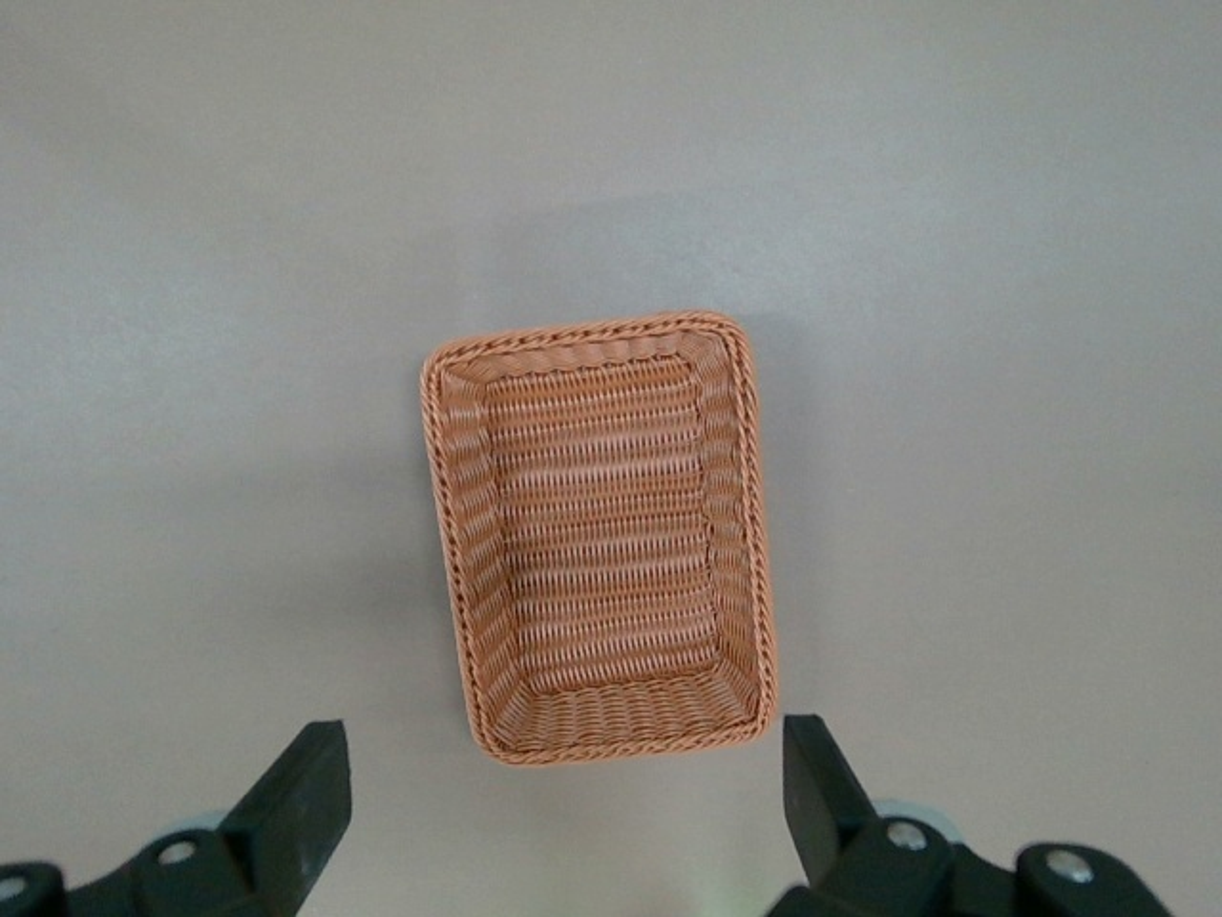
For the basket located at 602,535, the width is 9.5 inches.
